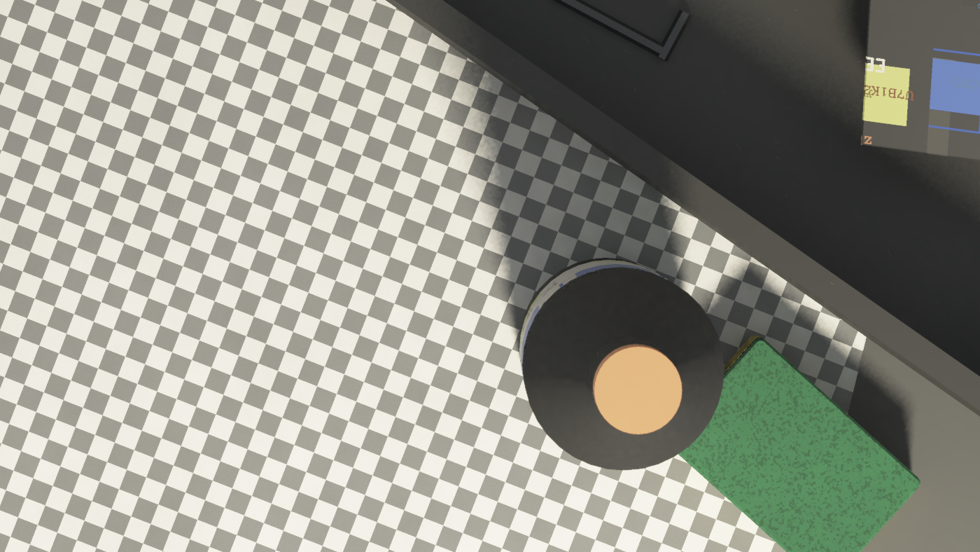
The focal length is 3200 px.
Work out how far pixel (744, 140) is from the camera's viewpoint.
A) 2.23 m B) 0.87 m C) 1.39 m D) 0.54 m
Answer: C) 1.39 m
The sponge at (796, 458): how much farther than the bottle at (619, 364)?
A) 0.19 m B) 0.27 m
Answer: B) 0.27 m
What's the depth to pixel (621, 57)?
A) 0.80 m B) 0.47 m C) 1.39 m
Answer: C) 1.39 m
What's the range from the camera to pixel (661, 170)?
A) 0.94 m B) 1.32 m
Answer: B) 1.32 m
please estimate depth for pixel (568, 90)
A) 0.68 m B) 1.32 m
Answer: B) 1.32 m
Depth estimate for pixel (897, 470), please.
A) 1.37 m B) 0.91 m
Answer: A) 1.37 m
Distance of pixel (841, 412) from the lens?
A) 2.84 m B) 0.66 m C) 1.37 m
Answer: C) 1.37 m
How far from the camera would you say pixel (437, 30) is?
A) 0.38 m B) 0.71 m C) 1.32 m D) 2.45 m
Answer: C) 1.32 m
